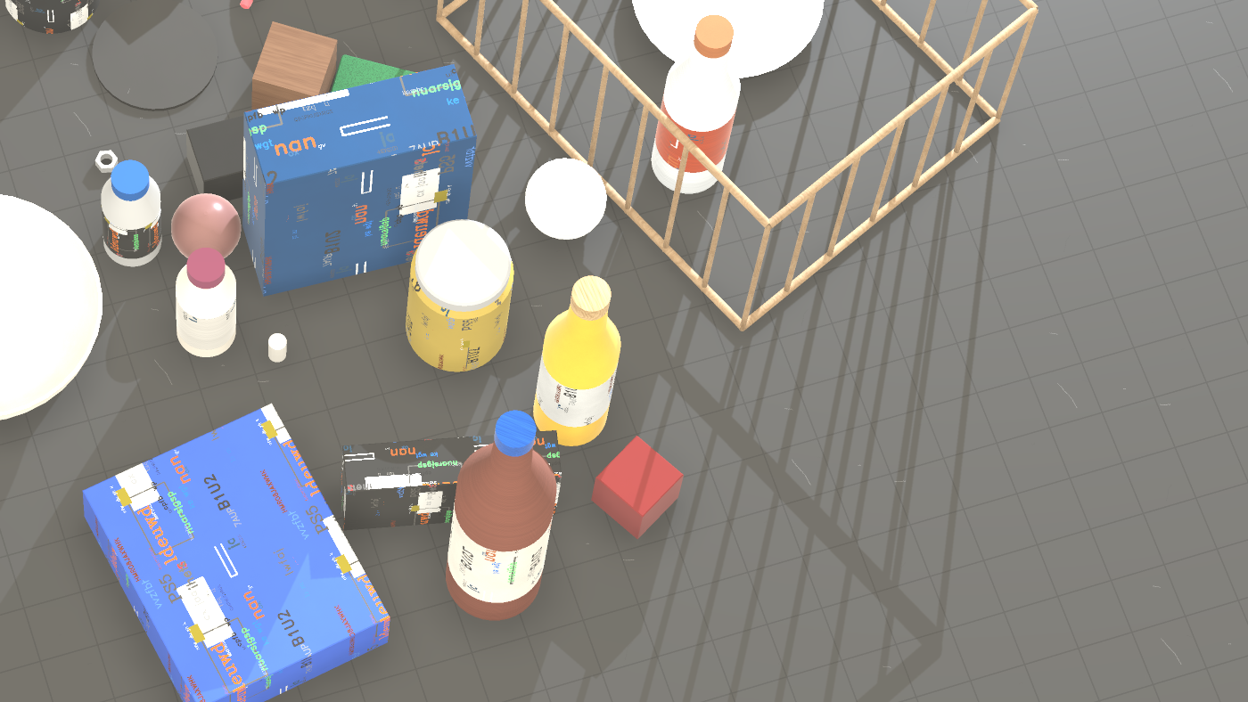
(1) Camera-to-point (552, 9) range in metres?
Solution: about 3.62 meters
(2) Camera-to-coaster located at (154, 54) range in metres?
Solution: about 3.80 meters
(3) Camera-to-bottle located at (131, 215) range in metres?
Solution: about 3.64 meters
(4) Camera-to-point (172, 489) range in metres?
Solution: about 3.59 meters
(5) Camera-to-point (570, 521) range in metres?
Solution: about 3.66 meters
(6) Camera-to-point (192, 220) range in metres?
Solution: about 3.68 meters
